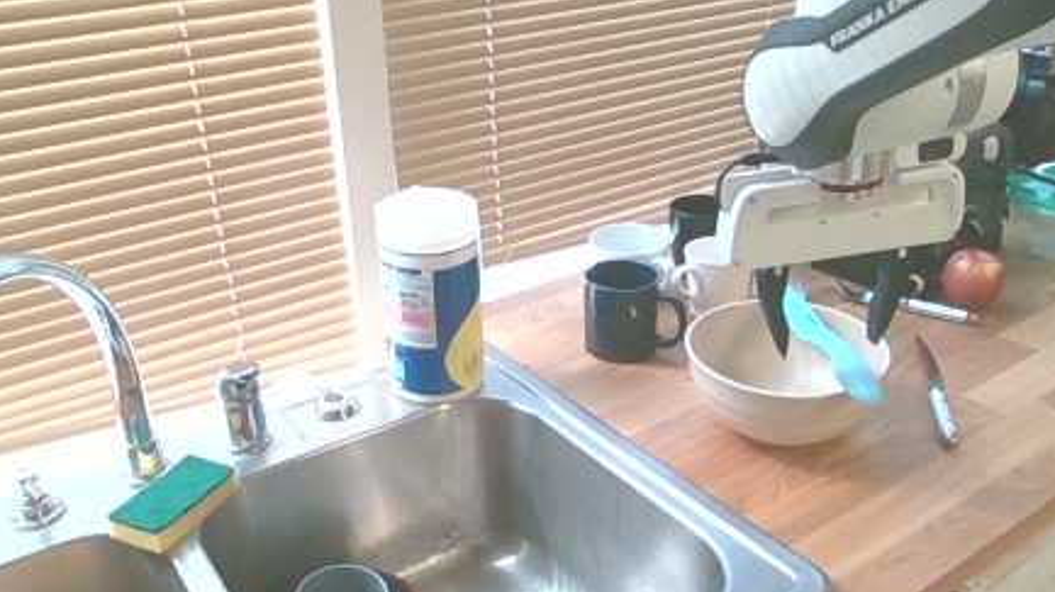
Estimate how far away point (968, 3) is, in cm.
48.8
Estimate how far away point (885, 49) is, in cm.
54.0
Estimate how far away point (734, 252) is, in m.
0.786
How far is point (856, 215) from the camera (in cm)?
78.2
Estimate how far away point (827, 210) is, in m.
0.781
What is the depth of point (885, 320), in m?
0.837
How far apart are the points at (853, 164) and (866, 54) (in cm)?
19.9
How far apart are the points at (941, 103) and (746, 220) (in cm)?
18.8
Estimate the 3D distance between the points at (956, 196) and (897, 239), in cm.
5.5
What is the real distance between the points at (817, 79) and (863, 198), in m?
0.226
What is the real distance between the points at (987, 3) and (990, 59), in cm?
15.6
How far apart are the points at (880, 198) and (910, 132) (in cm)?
16.3
